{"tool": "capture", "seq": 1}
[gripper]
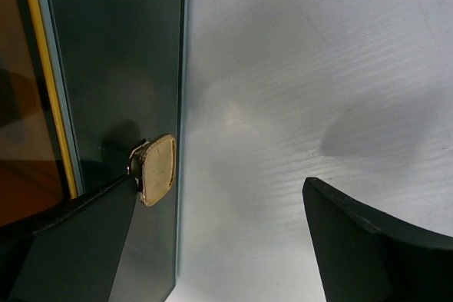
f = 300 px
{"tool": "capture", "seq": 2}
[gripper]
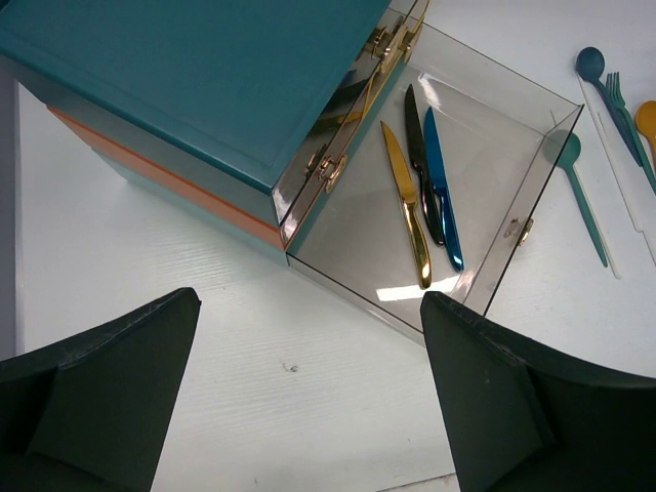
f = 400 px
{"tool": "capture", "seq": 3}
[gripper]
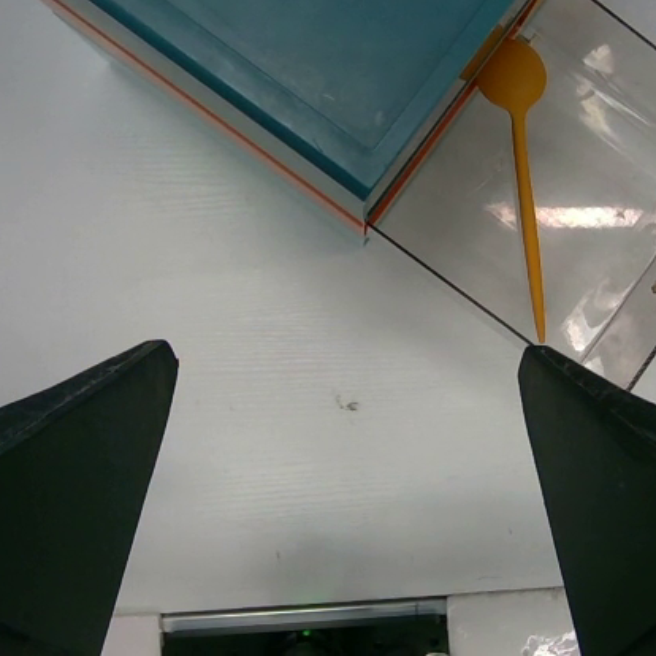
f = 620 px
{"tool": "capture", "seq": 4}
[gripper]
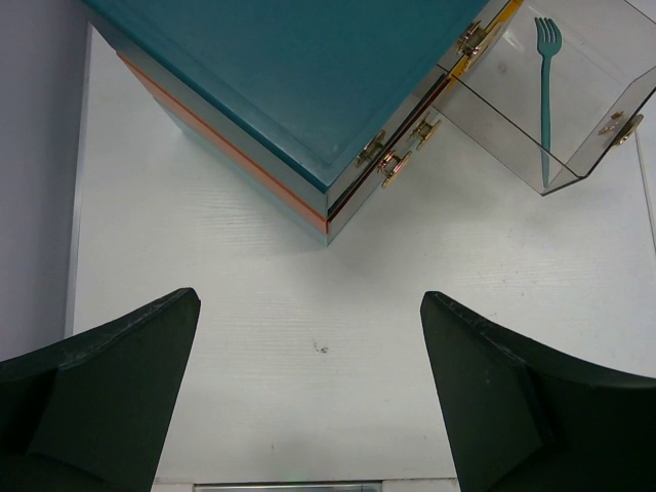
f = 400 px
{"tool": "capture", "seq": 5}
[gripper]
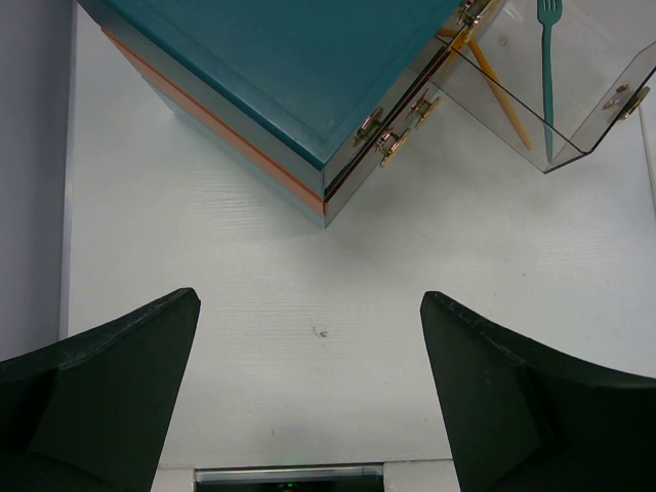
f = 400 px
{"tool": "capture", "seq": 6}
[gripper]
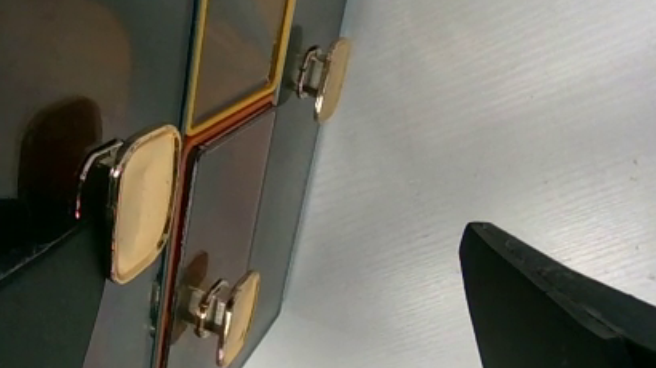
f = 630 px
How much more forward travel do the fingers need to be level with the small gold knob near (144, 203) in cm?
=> 0.8 centimetres
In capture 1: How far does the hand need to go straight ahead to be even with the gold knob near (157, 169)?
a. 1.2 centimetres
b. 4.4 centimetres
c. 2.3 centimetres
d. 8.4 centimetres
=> a. 1.2 centimetres
